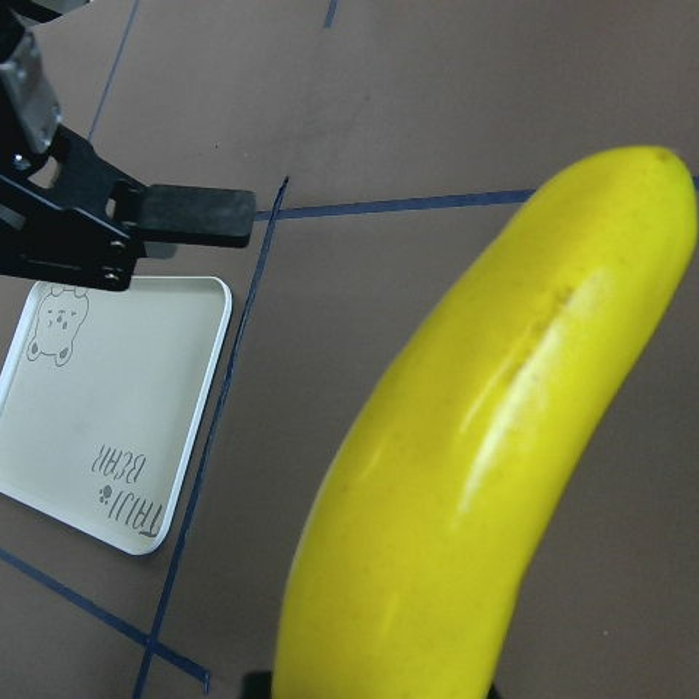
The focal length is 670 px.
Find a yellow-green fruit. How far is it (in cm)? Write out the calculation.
Pixel: (443, 487)
Edge pixels: (380, 381), (571, 471)
Span in the image = √((571 - 380)² + (471 - 381)²) = 211 px
Physical span ≈ 3.9 cm
Distance = focal length · physical span / span in the image = 670 · 3.9 / 211 = 12.4 cm
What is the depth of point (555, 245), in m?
0.13
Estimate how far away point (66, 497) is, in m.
0.70
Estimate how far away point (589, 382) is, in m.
0.12
